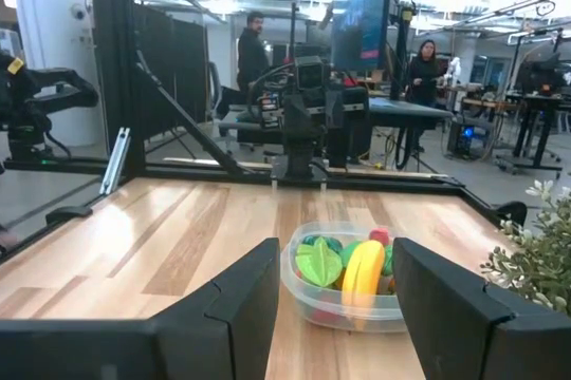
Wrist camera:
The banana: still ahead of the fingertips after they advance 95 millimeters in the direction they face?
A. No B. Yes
B.
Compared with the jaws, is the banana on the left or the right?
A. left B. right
B.
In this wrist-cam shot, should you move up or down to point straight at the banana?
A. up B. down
B.
